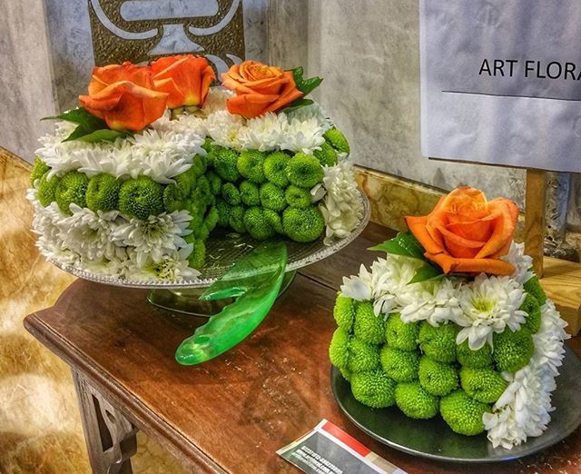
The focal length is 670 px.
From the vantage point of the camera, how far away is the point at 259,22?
1079 millimetres

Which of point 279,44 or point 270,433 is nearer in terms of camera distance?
point 270,433

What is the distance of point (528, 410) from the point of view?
0.53 metres

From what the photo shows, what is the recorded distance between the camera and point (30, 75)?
3.20 feet

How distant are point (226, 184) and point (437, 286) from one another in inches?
13.5

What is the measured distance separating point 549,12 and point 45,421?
4.10 ft

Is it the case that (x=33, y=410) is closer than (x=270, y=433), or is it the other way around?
(x=270, y=433)

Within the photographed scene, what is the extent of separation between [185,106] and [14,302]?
68cm

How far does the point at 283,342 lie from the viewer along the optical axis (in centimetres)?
74

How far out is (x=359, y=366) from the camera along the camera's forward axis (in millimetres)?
576

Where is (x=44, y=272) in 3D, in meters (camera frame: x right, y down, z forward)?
(-0.44, 0.06, 1.20)

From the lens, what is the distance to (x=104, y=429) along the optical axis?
90cm

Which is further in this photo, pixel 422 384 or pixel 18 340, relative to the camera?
pixel 18 340

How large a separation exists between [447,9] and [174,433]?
502 mm

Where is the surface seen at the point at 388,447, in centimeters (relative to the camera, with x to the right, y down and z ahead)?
(8, 18, 57)

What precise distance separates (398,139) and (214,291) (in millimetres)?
401

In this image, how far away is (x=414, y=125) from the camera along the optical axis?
3.09ft

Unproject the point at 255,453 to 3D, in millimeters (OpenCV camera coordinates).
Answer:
(-30, 186, 572)

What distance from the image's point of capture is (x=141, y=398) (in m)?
0.65

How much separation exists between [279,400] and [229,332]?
3.5 inches

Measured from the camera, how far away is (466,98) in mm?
707

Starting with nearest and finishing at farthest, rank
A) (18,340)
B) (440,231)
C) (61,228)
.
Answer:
1. (440,231)
2. (61,228)
3. (18,340)

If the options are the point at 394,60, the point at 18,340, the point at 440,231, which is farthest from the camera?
the point at 18,340
